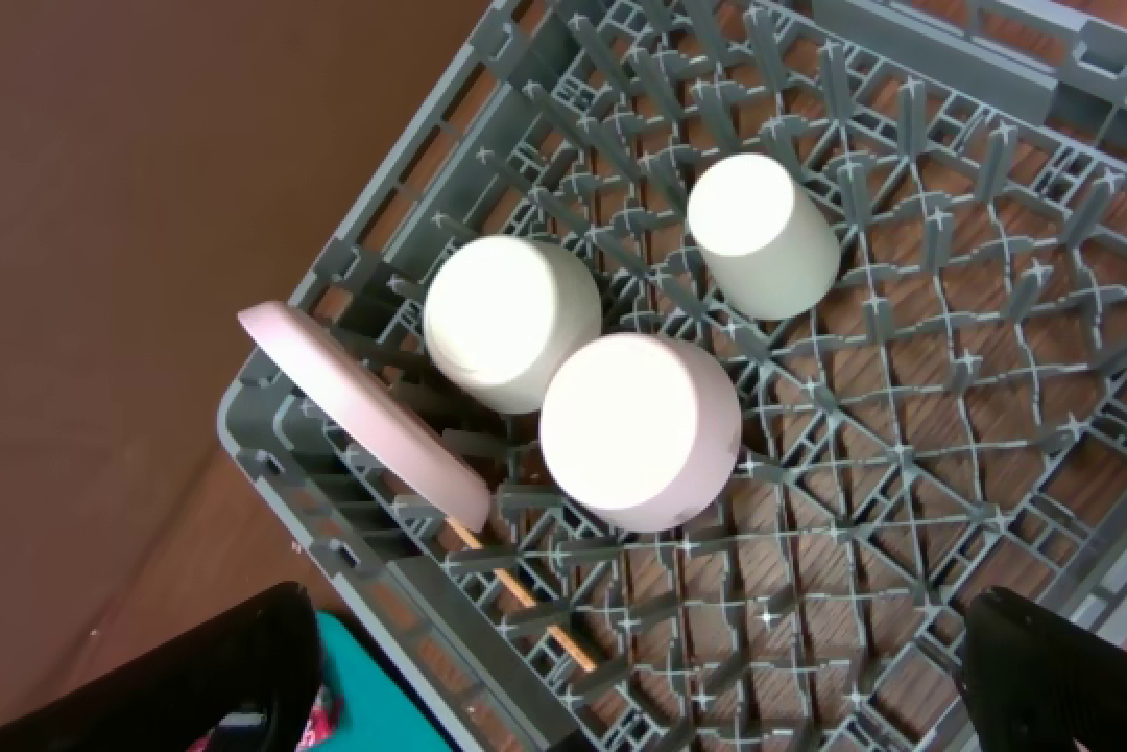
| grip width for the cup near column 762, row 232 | 6.3cm |
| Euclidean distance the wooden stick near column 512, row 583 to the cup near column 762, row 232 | 28.4cm |
